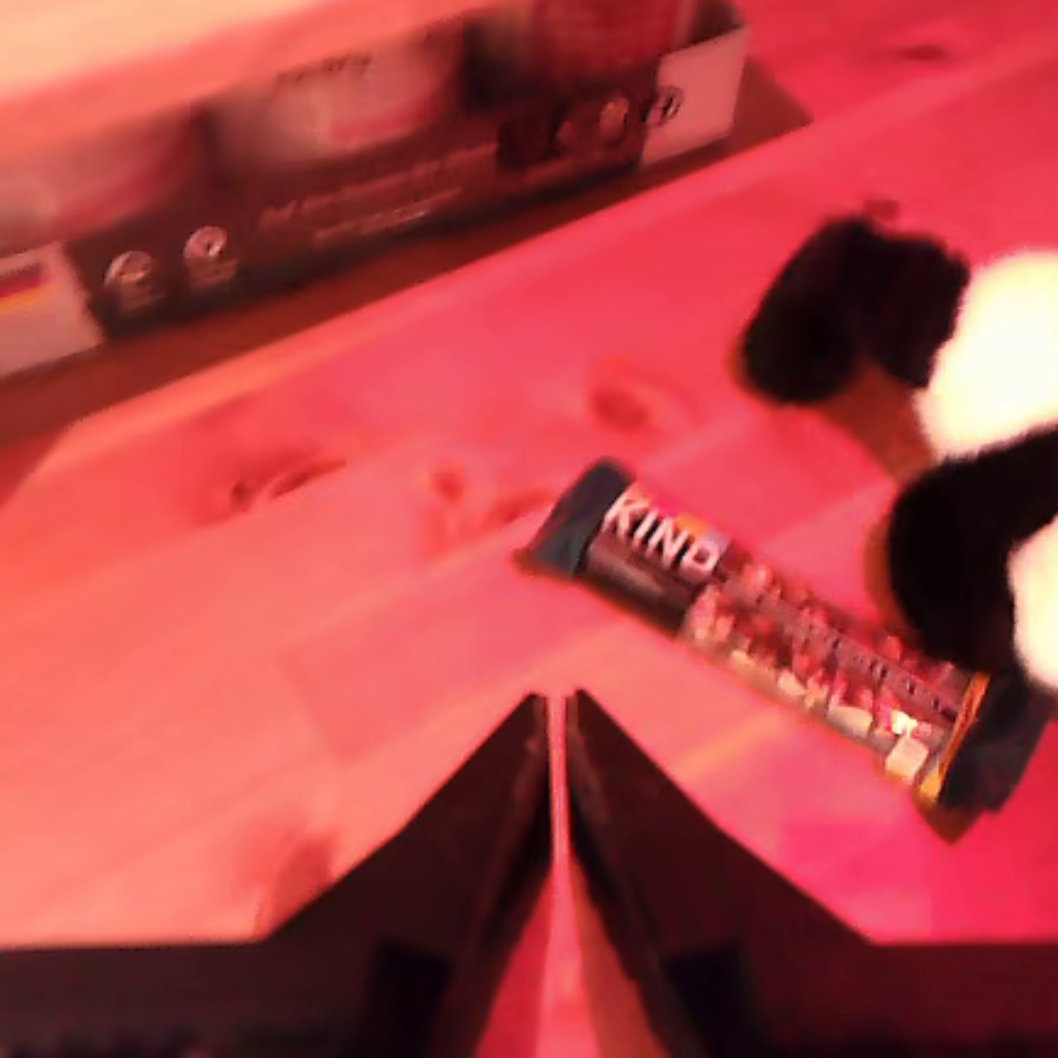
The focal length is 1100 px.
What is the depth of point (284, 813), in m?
0.317
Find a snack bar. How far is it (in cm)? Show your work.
Location: (783, 637)
Endpoints: (567, 493), (1018, 783)
Apparent span = sqrt((1018 - 567)^2 + (783 - 493)^2) = 536 px
Actual span ≈ 15.9 cm
Distance from the camera = focal length * actual span / apparent span = 1100 * 15.9 / 536 = 32.6 cm
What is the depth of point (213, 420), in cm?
39.4
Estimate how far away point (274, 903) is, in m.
0.304
